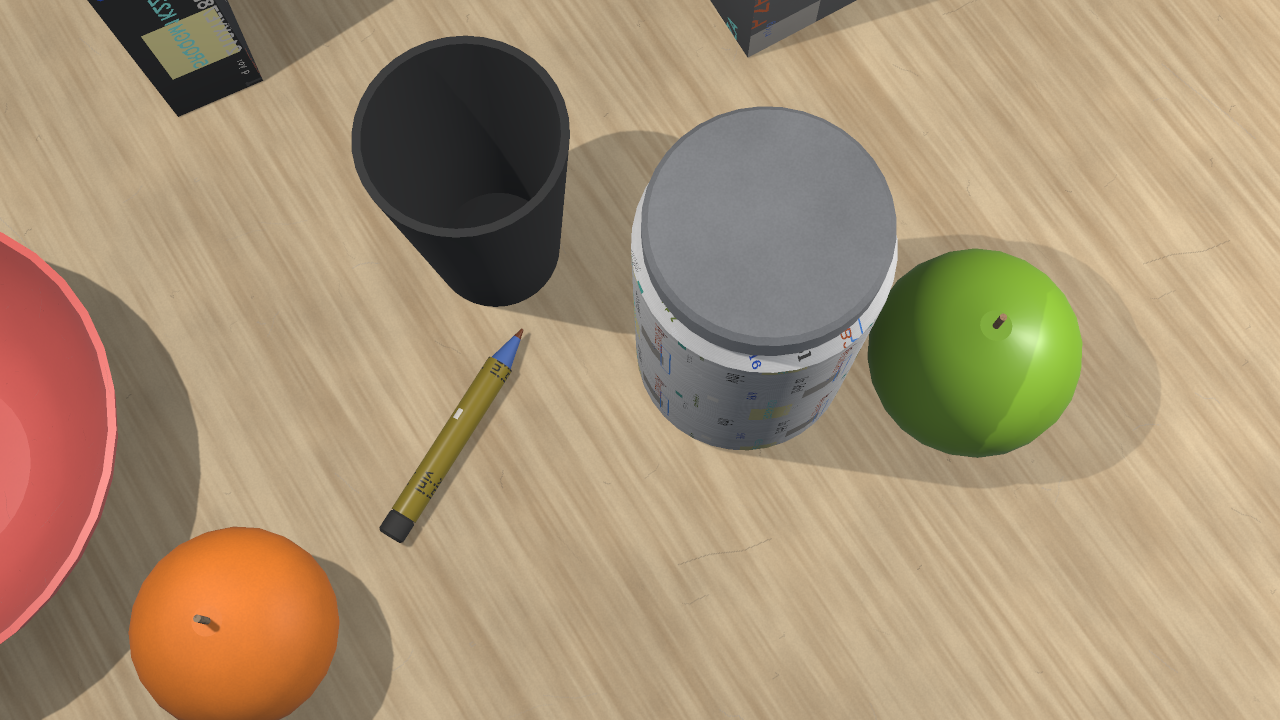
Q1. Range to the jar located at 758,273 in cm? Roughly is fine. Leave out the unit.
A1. 40

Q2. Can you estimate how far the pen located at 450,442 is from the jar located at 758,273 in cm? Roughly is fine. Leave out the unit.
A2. 17

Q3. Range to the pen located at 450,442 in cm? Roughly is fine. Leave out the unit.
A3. 52

